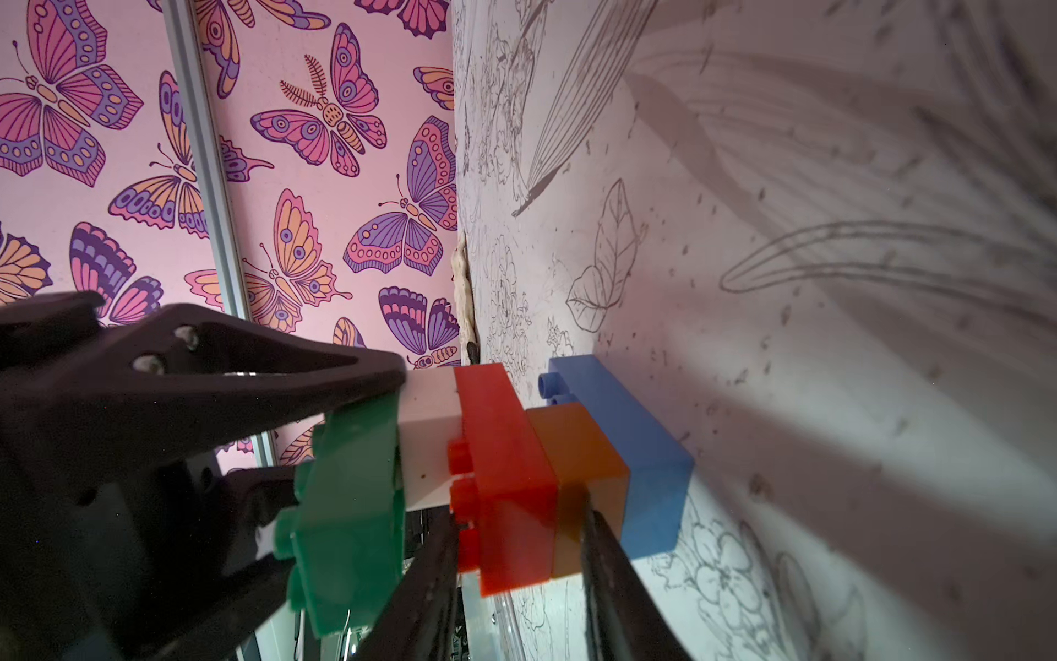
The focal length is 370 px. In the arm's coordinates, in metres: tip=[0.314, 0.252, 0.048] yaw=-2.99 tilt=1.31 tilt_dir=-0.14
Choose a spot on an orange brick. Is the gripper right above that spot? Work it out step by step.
Orange brick: pixel (589, 466)
Going straight down, the gripper lands at: (522, 535)
Gap right in the image ≈ 0.001 m
Gap up in the image ≈ 0.016 m
Image right, in the arm's axes = (cos(yaw), sin(yaw)) = (cos(-2.99), sin(-2.99)) = (-0.989, -0.151)
Image up, in the arm's axes = (-sin(yaw), cos(yaw)) = (0.151, -0.989)
Move = gap right × image right + gap up × image up = 0.001 × (-0.989, -0.151) + 0.016 × (0.151, -0.989) = (0.001, -0.016) m
Target = tip + move = (0.314, 0.252) + (0.001, -0.016) = (0.315, 0.236) m
Length of the move = √(0.001² + (-0.016)²) = 0.016 m
Lined up (within 0.02 m)? 0.016 < 0.02, so yes
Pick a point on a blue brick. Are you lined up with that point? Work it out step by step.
Blue brick: pixel (578, 379)
Going straight down, the gripper lands at: (522, 535)
Gap right in the image ≈ -0.039 m (measured parallel to the ground, though from here the point appears right of the landing spot)
Gap up in the image ≈ 0.023 m
Image right, in the arm's axes = (cos(yaw), sin(yaw)) = (cos(-2.99), sin(-2.99)) = (-0.989, -0.151)
Image up, in the arm's axes = (-sin(yaw), cos(yaw)) = (0.151, -0.989)
Move = gap right × image right + gap up × image up = -0.039 × (-0.989, -0.151) + 0.023 × (0.151, -0.989) = (0.042, -0.017) m
Target = tip + move = (0.314, 0.252) + (0.042, -0.017) = (0.356, 0.235) m
Length of the move = √(0.042² + (-0.017)²) = 0.045 m
Lined up (within 0.02 m)? 0.045 ≥ 0.02, so no
